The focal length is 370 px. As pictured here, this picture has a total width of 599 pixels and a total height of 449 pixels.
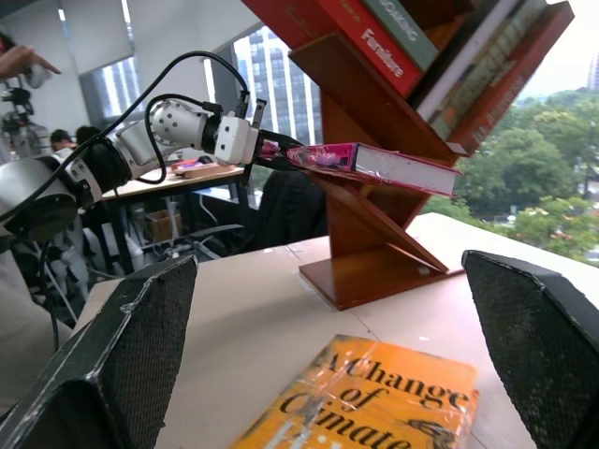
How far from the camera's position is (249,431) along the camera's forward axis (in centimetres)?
29.6

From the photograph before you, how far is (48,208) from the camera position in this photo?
385mm

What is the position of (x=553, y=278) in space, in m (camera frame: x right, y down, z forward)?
(0.053, 0.011, 0.073)

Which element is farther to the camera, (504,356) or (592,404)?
(504,356)

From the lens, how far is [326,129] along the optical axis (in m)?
0.56

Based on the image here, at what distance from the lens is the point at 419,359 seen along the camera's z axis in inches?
13.96

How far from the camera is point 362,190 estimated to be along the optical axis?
1.773ft

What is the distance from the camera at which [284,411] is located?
31.2 centimetres

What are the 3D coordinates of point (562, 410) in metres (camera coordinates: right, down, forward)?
(0.047, 0.033, 0.063)

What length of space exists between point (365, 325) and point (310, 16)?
36.7cm

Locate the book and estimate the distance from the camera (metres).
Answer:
(373, 161), 0.385 metres

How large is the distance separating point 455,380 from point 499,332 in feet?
0.93

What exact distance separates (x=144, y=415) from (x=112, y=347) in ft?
0.06

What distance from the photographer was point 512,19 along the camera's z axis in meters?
0.43

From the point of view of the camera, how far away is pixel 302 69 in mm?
487

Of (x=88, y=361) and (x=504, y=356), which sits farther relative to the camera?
(x=504, y=356)

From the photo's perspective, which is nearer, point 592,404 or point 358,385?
point 592,404

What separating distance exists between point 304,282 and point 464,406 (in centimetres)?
33.1
